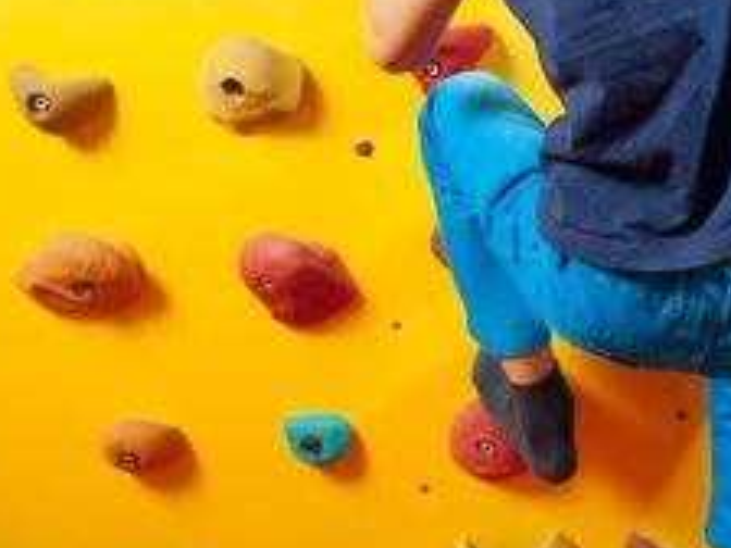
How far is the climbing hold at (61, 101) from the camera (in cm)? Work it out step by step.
Edges: (9, 87), (112, 100)
Real span ≈ 9.7 cm
Span in pixels = √((112 − 9)² + (100 − 87)²) = 104 px
Focal length ≈ 1470 px
Distance from the camera = focal length × real span ÷ span in pixels = 1470 × 9.7 ÷ 104 = 137.1 cm
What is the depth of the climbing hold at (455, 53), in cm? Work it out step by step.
Edges: (471, 25), (427, 90)
Real span ≈ 7.0 cm
Span in pixels = √((471 − 427)² + (90 − 25)²) = 78 px
Distance from the camera = focal length × real span ÷ span in pixels = 1470 × 7.0 ÷ 78 = 131.9 cm
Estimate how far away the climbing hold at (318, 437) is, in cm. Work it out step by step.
Edges: (283, 438), (355, 438)
Real span ≈ 7.1 cm
Span in pixels = 355 − 283 = 72 px
Distance from the camera = focal length × real span ÷ span in pixels = 1470 × 7.1 ÷ 72 = 145.0 cm
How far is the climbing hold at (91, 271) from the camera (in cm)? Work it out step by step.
Edges: (16, 275), (149, 275)
Real span ≈ 12.8 cm
Span in pixels = 149 − 16 = 133 px
Distance from the camera = focal length × real span ÷ span in pixels = 1470 × 12.8 ÷ 133 = 141.5 cm
